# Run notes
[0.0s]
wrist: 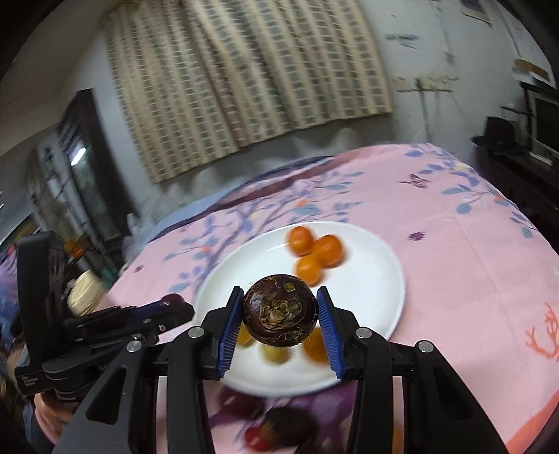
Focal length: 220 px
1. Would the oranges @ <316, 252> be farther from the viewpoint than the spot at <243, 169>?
No.
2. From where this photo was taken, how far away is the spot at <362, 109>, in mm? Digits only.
758
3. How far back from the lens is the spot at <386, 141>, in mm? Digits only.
915
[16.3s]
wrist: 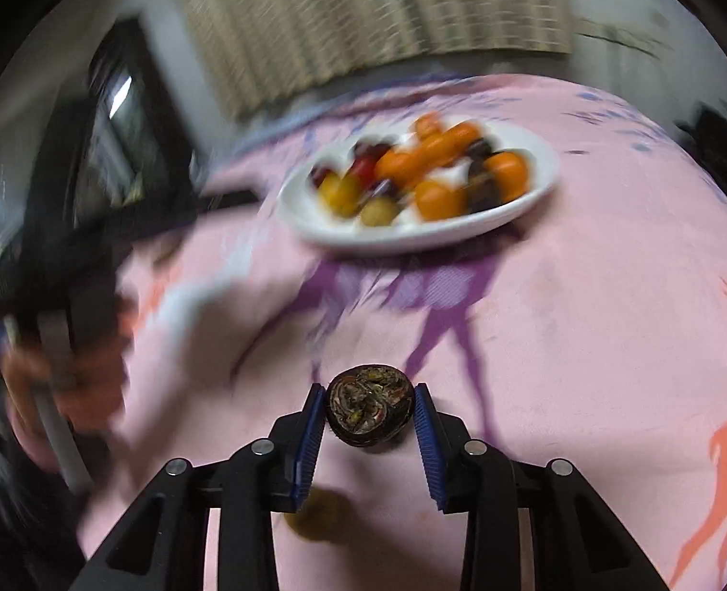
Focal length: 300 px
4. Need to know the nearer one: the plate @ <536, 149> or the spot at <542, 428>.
spot at <542, 428>
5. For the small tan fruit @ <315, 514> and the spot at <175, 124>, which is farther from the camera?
spot at <175, 124>
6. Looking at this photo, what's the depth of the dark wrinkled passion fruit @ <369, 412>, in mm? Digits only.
107
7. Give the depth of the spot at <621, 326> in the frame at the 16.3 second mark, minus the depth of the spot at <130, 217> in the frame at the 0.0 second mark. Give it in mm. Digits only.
-1090
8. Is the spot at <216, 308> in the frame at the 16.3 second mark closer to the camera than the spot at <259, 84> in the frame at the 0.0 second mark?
Yes.
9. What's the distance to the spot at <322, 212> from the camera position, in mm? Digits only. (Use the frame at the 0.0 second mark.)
407
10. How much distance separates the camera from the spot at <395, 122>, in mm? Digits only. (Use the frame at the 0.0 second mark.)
845
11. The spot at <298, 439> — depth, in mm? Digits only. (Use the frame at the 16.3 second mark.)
81
